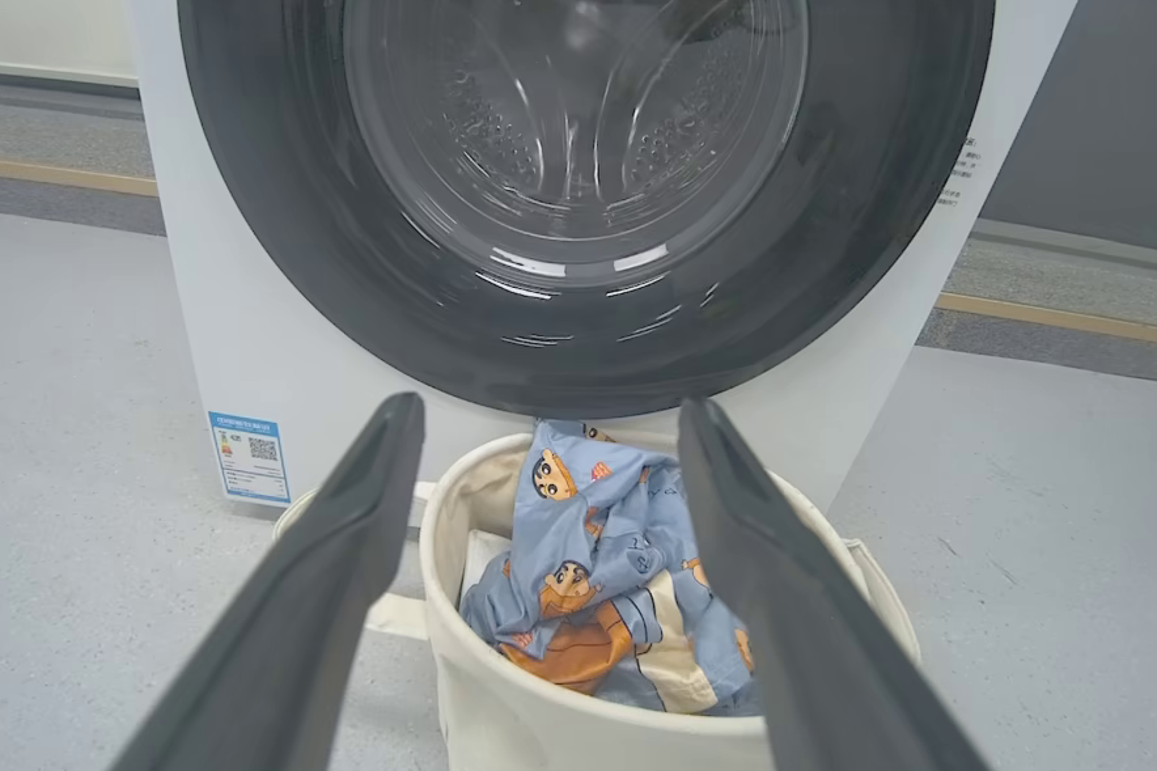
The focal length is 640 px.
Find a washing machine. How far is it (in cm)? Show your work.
Position in the image: (583, 134)
Opposite edges: (160, 197), (984, 197)
Size in the image = 984 − 160 = 824 px
True size ≈ 64.2 cm
Depth = focal length × true size / size in the image = 640 × 64.2 / 824 = 49.9 cm
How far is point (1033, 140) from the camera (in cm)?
140.0
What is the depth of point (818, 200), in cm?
45.4
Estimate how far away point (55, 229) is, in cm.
128.2
